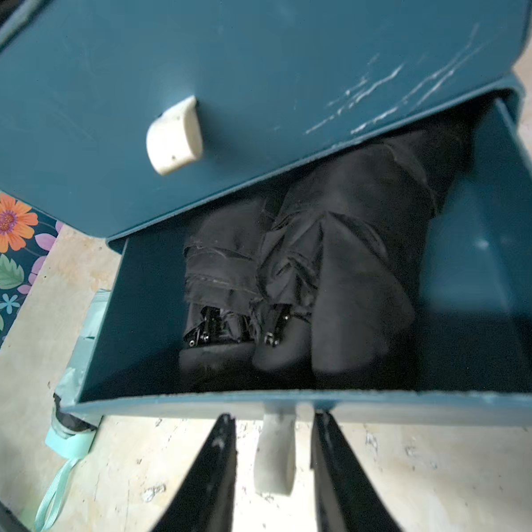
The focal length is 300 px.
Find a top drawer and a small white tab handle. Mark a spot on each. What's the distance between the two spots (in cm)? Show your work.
Top drawer: pixel (303, 76), depth ≈ 8.2 cm
Small white tab handle: pixel (174, 135), depth ≈ 8.0 cm
Difference in the image plane ≈ 3.9 cm
Depth difference = 8.2 − 8.0 = 0.2 cm
Distance = √(difference in the image plane² + depth difference²) = √(3.9² + 0.2²) = 3.9 cm
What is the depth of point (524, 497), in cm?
14.9
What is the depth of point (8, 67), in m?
0.083
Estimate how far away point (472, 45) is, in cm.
7.4
